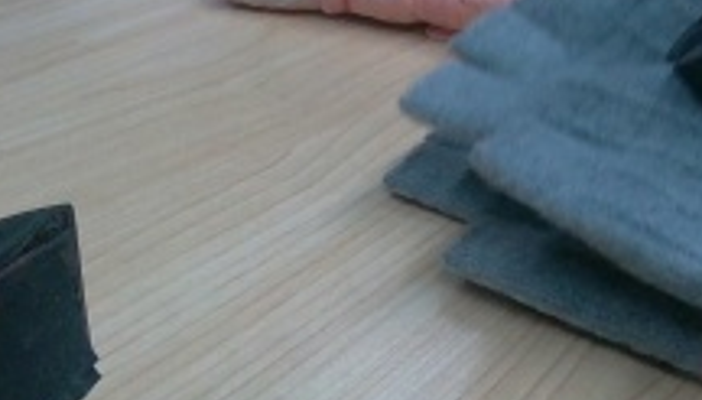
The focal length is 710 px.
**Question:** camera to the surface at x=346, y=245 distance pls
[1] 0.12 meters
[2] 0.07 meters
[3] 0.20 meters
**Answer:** 3

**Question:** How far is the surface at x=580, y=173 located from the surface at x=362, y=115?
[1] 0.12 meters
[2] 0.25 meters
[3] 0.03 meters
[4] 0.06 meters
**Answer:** 1

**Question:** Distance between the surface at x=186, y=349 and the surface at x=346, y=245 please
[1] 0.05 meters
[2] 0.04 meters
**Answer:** 1

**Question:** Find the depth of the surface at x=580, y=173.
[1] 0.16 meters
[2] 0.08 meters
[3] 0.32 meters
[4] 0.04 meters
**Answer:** 1

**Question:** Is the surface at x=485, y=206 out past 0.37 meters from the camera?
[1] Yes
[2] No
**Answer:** 2

